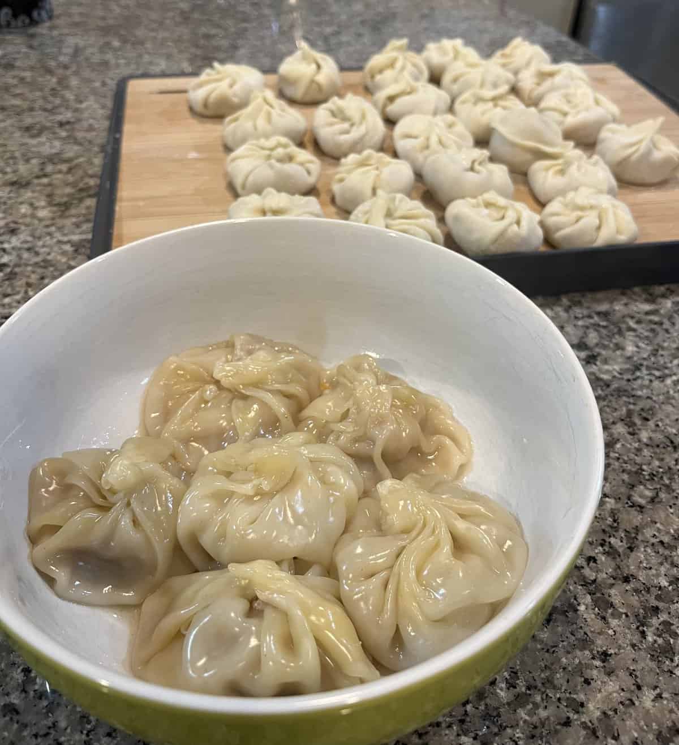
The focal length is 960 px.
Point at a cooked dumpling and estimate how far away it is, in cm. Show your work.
Position in the image: (250, 634)
Edge pixels: (138, 628), (360, 641)
Size in the image = sqrt((360 - 138)**2 + (641 - 628)**2) = 222 px
Actual size ~ 5.8 cm
Distance from the camera = focal length * actual size / size in the image = 960 * 5.8 / 222 = 25.1 cm
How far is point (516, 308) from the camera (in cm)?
31.2
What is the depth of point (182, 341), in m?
0.361
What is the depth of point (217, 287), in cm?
35.7
